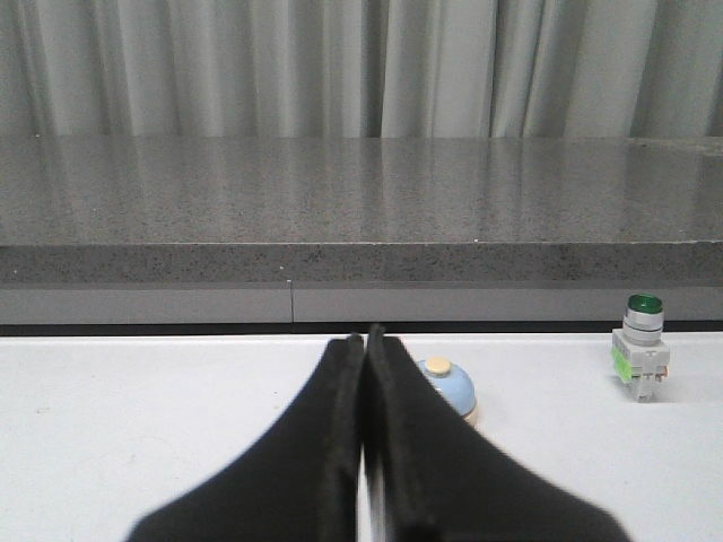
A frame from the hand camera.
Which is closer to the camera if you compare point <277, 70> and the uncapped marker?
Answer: Can't see any uncapped marker.
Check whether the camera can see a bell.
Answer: Yes.
